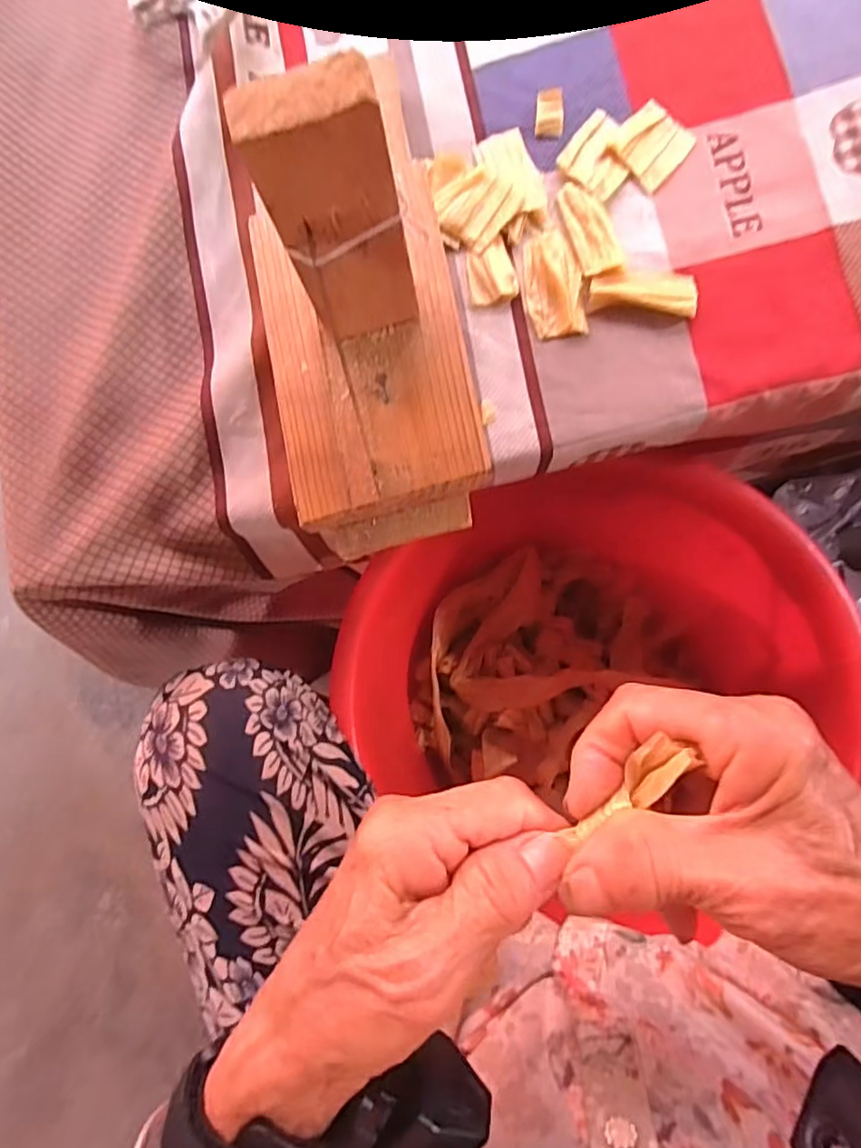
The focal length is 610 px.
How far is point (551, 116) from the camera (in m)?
0.317
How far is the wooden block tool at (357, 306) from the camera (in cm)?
23.9
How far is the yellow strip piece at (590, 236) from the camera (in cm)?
30.6
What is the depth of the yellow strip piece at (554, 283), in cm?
30.5
